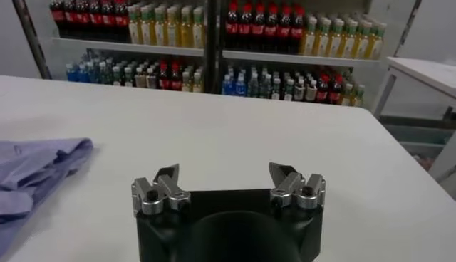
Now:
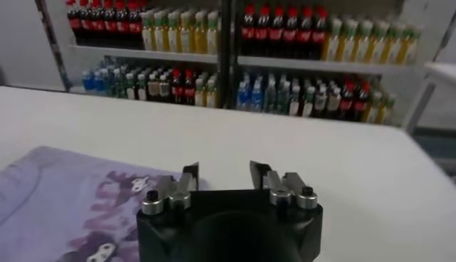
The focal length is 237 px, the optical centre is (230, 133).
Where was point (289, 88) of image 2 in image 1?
[270, 80]
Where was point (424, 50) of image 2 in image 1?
[387, 46]
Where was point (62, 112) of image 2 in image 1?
[73, 98]
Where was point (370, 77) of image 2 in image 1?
[342, 69]
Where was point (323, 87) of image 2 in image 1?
[301, 79]
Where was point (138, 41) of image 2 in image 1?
[125, 35]
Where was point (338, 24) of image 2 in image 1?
[313, 21]
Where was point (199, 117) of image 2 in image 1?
[199, 101]
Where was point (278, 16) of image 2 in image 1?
[259, 13]
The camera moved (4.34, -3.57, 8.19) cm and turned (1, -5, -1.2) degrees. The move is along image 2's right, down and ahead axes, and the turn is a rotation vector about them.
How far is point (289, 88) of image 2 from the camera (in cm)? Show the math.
Match in image 1: (270, 80)
Lens distortion: small
Without the rotation = (270, 80) rotated by (-1, 5, 1.2) degrees = (293, 84)
Parallax in x = 293 - 289 = 4 px, too small to triangulate
Depth by eye ≈ 135.5 cm
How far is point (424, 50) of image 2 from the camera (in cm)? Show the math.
Match in image 1: (387, 46)
Lens distortion: small
Without the rotation = (387, 46) rotated by (-1, 5, 1.2) degrees = (419, 49)
Parallax in x = 419 - 424 = -5 px, too small to triangulate
Depth by eye ≈ 111.7 cm
